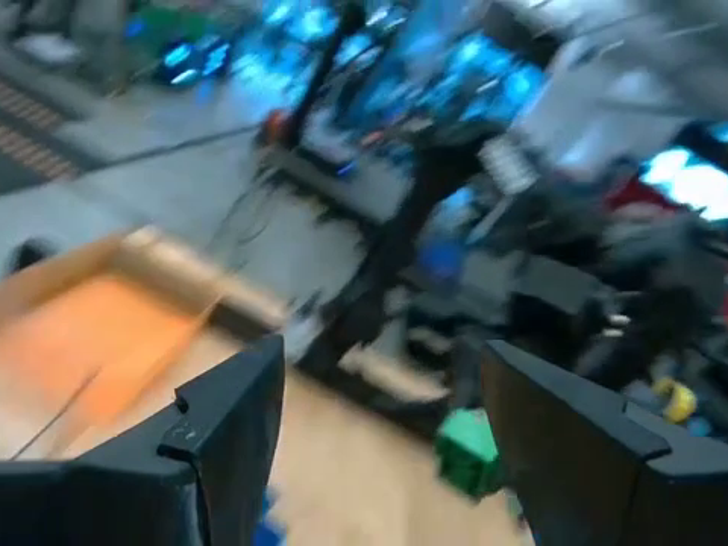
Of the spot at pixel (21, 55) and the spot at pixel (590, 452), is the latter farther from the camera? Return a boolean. false
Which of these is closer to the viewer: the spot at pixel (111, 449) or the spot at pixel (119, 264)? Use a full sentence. For the spot at pixel (111, 449) versus the spot at pixel (119, 264), closer to the camera is the spot at pixel (111, 449).
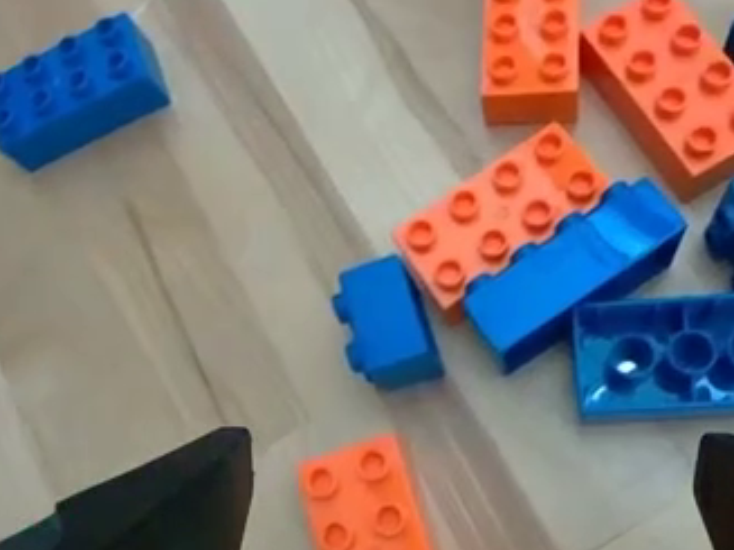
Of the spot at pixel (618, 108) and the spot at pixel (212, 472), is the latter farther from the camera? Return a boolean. false
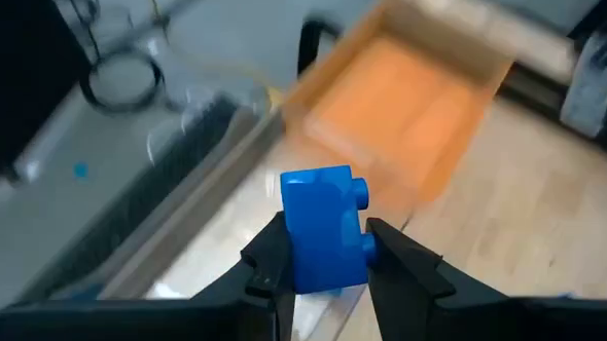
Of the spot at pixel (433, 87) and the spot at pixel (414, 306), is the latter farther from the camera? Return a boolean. false
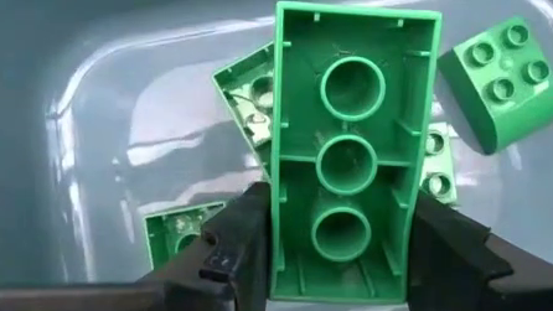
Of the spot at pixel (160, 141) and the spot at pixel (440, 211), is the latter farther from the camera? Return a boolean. false
